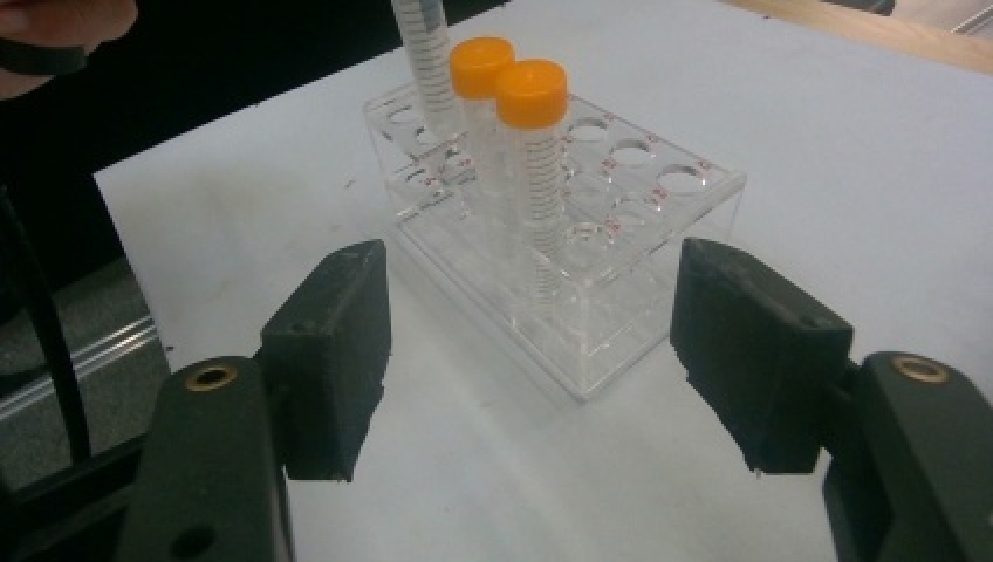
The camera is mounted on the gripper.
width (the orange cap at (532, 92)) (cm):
1.9
